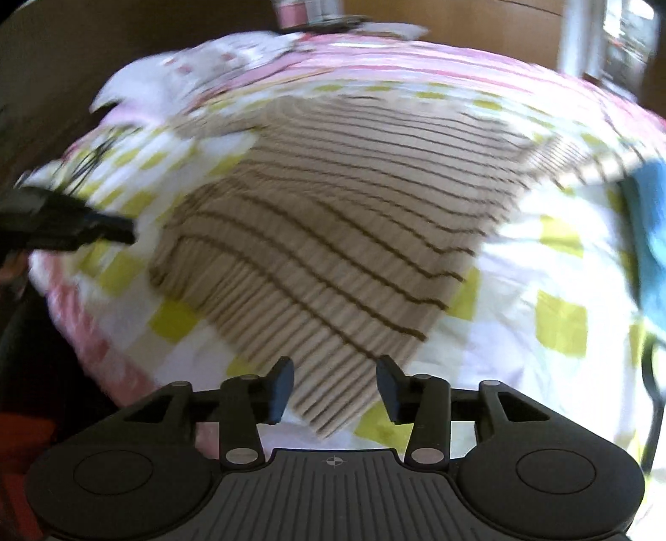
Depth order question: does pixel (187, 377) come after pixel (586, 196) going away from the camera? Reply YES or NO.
NO
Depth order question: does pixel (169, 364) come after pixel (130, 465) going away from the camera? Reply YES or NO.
YES
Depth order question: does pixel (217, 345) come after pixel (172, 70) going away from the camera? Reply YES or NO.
NO
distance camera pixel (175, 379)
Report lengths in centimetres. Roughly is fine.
22 cm
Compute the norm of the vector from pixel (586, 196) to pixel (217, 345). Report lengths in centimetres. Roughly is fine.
46 cm
